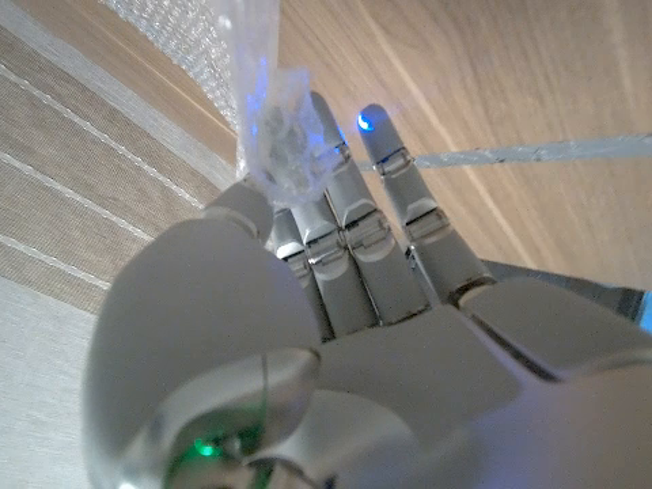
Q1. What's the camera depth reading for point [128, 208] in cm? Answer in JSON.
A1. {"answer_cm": 56.0}

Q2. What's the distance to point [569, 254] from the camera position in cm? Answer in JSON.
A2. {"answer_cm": 33.4}

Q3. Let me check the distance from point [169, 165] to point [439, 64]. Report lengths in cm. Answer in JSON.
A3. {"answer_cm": 55.7}

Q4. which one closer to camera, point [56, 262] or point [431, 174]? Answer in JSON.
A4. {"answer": "point [431, 174]"}

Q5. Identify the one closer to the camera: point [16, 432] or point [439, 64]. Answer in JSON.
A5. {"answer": "point [439, 64]"}

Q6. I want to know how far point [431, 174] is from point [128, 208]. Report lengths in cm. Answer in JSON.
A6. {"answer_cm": 54.7}

